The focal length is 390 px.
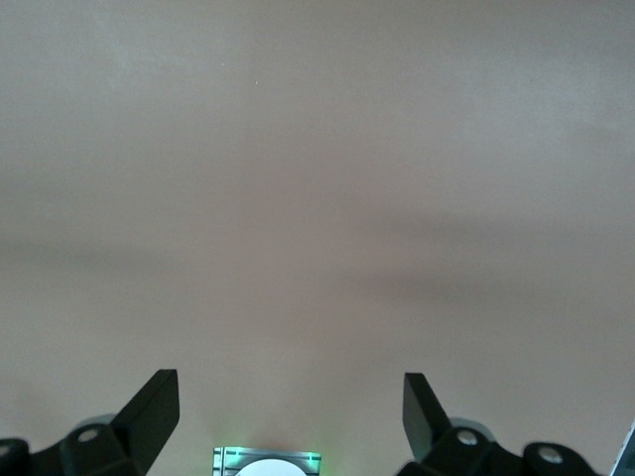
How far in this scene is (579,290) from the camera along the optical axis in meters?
0.622

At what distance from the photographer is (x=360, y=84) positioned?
521 millimetres

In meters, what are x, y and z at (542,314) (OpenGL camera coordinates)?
(0.368, -0.125, -0.631)

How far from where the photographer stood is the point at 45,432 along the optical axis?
25.93 inches

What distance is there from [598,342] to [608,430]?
19.4cm

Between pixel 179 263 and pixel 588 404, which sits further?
pixel 588 404

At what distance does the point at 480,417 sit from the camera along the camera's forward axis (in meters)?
0.686

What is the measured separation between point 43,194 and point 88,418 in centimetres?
38.9

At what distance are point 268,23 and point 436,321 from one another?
0.506 meters

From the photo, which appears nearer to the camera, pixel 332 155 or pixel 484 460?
pixel 484 460

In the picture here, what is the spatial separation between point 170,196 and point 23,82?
9.19 inches

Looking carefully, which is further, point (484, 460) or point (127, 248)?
point (127, 248)

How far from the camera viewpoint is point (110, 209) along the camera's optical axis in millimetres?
554

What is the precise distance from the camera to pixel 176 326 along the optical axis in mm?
611

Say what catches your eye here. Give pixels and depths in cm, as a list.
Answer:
- table [290,417]: 67.0 cm

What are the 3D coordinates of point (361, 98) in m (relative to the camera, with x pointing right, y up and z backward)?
(0.057, 0.194, -0.526)

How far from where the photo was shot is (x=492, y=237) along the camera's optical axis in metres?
0.590

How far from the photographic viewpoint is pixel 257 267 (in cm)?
58.8
